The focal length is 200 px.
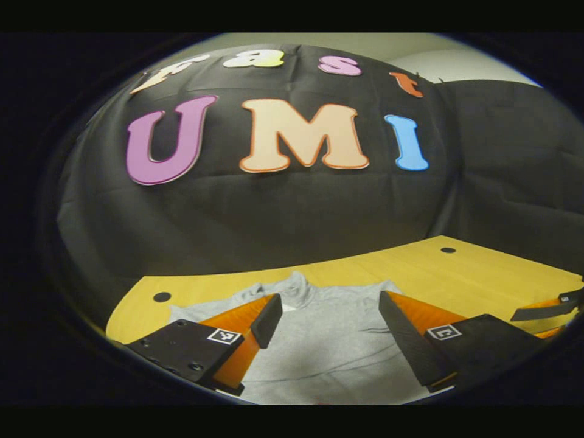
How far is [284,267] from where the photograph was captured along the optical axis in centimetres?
54.2

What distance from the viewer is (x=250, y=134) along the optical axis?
421 millimetres

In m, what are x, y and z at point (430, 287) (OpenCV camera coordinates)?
(0.335, 0.196, 0.364)

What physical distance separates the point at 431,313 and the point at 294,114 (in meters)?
0.52

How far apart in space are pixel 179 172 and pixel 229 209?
166mm

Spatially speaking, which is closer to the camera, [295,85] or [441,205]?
[295,85]

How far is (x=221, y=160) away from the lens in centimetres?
41.8

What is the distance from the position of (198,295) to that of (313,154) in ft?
1.64

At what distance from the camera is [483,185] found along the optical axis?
1.469 feet

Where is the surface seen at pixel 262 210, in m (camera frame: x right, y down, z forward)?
(-0.074, -0.023, 0.482)

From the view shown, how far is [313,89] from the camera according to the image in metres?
0.43

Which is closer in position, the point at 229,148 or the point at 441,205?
the point at 229,148

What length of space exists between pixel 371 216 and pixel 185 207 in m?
0.53

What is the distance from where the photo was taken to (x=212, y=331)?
2.81 inches

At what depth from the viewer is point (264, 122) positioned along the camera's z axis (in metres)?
0.42

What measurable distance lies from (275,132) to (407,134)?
44.6cm

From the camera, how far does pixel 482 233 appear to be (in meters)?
0.47

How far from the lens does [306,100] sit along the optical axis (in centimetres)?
43.4

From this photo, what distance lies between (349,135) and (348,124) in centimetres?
4.0

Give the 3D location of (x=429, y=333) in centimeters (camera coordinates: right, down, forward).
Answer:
(5.4, 5.5, 5.2)

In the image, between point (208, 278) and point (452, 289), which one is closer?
point (452, 289)
